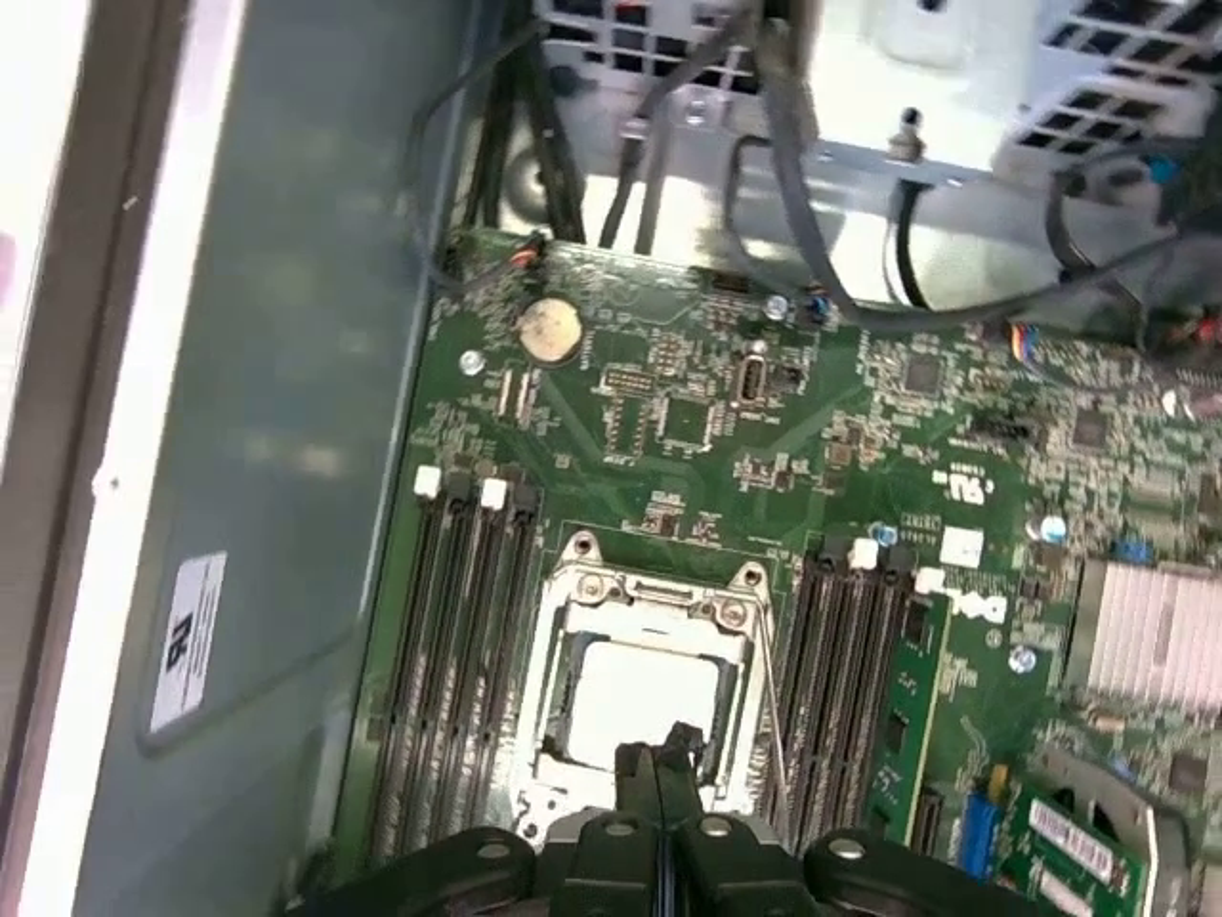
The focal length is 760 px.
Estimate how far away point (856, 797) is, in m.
0.244
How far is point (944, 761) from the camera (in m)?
0.248
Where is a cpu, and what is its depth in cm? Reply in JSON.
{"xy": [634, 694], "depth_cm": 23.9}
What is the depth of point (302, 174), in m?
0.149
